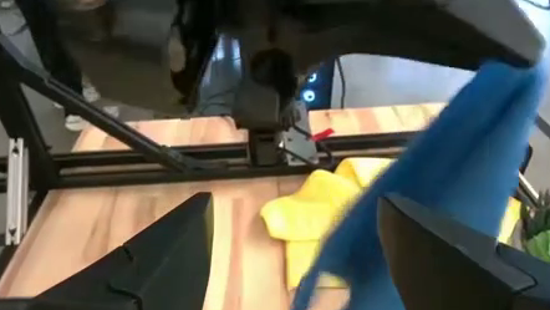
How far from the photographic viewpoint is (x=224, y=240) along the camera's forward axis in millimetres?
570

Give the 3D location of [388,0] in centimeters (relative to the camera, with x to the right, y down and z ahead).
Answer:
(3.4, -4.6, 12.0)

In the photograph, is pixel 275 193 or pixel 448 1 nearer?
pixel 448 1

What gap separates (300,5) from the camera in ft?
0.444

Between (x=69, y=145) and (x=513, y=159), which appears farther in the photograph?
(x=69, y=145)

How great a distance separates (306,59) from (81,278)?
11.5cm

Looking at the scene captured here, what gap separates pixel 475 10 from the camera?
118 mm

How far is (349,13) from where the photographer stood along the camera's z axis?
133mm

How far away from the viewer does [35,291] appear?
0.512m

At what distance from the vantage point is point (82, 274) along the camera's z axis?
0.062 meters

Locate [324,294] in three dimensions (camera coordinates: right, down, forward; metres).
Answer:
(0.059, 0.169, 0.499)

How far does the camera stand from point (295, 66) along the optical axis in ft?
0.521

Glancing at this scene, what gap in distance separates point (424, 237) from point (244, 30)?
0.323 ft

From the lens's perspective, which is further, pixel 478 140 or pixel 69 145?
pixel 69 145

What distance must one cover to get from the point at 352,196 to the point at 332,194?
0.030 m

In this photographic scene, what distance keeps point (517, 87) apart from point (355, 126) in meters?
0.653

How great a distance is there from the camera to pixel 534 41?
0.394 feet

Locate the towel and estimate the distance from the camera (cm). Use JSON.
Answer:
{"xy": [457, 167], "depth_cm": 13.0}
